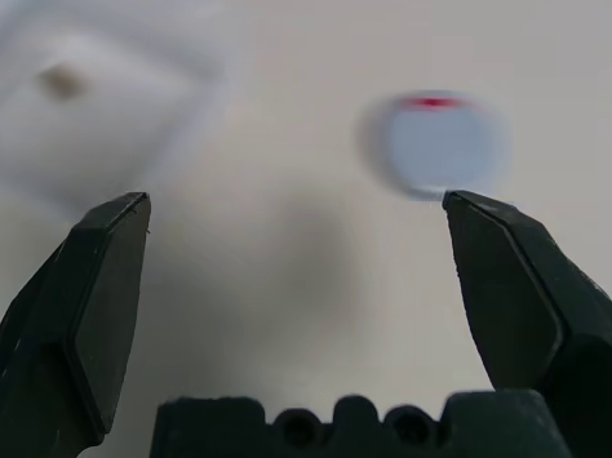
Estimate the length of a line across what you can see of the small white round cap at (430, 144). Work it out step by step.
Physical size ≈ 4.7 cm
Edge pixels: (388, 150), (499, 136)
Apparent size = √((499 - 388)² + (150 - 136)²) = 112 px
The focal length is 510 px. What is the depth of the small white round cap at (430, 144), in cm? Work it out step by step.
Depth = focal length × physical size / apparent size = 510 × 4.7 / 112 = 21.4 cm
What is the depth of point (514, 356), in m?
0.089
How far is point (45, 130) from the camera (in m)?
0.224
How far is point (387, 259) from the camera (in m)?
0.187
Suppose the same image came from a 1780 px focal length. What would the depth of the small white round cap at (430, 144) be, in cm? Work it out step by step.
Depth = focal length × physical size / apparent size = 1780 × 4.7 / 112 = 74.7 cm
